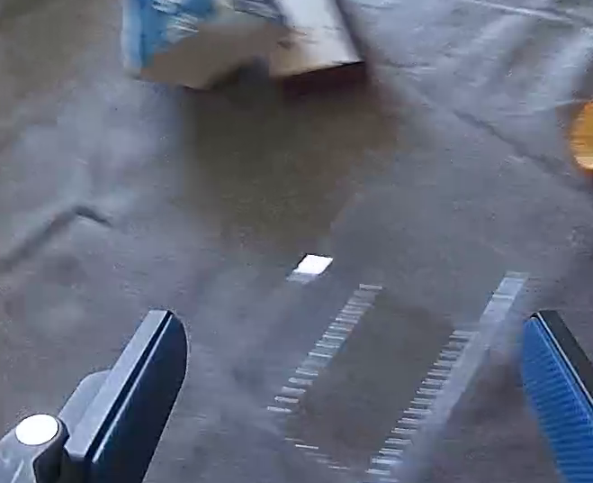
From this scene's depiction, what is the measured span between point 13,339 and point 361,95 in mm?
187

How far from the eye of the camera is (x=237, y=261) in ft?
0.682

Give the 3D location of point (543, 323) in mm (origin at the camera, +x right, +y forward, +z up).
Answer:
(51, 107, -18)

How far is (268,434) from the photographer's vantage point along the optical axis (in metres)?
0.173

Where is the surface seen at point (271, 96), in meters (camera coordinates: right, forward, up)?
(-0.012, 0.255, 0.068)

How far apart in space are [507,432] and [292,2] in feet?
0.738

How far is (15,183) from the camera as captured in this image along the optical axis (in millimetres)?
232

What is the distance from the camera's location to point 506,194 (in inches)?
8.65

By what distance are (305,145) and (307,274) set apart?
63 mm

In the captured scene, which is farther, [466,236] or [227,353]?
[466,236]

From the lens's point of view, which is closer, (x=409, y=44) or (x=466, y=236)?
(x=466, y=236)

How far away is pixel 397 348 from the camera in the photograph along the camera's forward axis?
0.187m

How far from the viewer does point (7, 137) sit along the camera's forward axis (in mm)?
247

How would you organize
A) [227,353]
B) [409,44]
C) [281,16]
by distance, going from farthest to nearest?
1. [409,44]
2. [281,16]
3. [227,353]

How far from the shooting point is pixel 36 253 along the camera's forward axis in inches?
8.33

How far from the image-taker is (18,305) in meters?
0.199

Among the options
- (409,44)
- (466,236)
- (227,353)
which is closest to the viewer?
(227,353)

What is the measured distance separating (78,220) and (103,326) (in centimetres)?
5.1

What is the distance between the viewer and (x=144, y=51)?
0.233m

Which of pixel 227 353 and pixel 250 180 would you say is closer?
pixel 227 353

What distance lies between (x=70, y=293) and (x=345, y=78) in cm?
15.8

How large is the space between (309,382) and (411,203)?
3.31 inches

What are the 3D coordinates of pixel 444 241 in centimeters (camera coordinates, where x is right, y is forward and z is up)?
(5.7, 20.9, -0.1)
